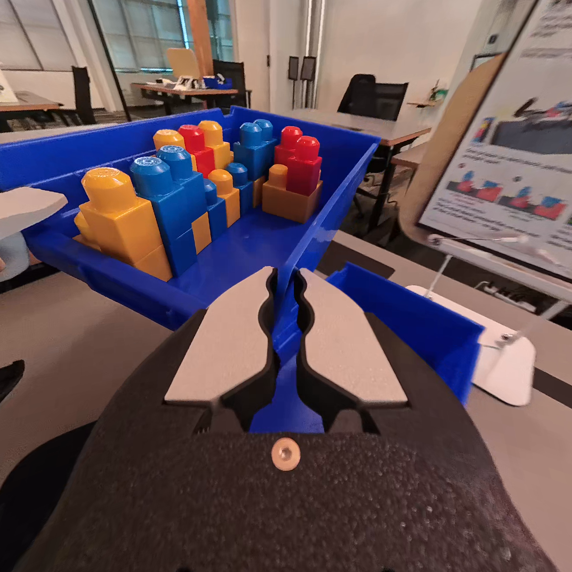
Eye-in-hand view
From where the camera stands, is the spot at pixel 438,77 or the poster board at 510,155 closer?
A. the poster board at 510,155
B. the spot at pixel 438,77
A
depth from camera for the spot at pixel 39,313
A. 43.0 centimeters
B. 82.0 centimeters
A
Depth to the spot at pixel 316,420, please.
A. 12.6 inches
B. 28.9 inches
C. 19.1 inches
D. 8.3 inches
A
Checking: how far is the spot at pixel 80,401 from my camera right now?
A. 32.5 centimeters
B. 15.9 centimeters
A
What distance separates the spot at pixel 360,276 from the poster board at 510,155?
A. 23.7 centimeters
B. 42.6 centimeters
A
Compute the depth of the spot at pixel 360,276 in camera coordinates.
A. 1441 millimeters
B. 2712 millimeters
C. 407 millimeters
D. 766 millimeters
C
